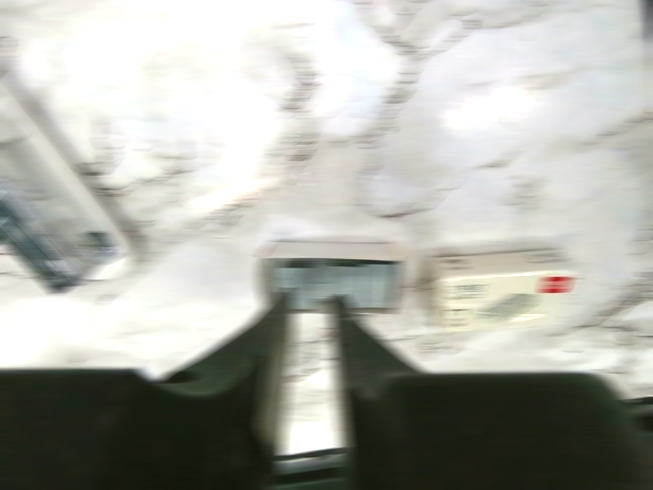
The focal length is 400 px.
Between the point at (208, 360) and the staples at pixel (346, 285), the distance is eighty-nine millimetres.
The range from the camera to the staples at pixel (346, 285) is one hundred sixty-seven millimetres.
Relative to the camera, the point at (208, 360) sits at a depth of eighty-four millimetres.
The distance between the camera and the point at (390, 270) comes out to one hundred sixty-two millimetres.
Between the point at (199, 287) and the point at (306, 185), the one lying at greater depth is the point at (199, 287).
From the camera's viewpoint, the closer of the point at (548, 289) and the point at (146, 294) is the point at (548, 289).
